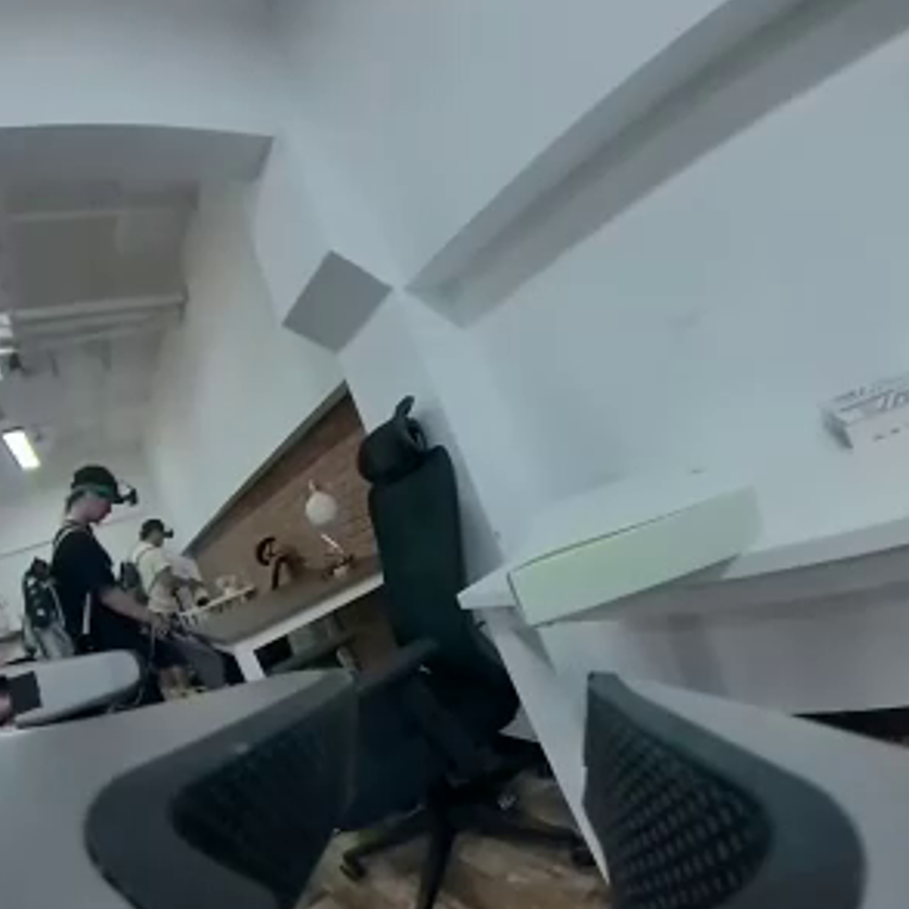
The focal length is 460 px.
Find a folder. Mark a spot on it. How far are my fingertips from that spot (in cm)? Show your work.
Where the fingertips would meet: at (440, 666), depth ≈ 10.7 cm
Folder: at (632, 554), depth ≈ 41.9 cm
Forward = object depth − fingertip depth = 41.9 − 10.7 = 31.2 cm
Right of the fingertips ≈ 16.0 cm
Down from the fingertips ≈ 4.9 cm
Total distance = √(forward² + right² + down²) = √(31.2² + 16.0² + 4.9²) = 35.4 cm
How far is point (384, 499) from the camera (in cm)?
131.5
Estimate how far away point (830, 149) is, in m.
0.641
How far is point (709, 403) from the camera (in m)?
0.934
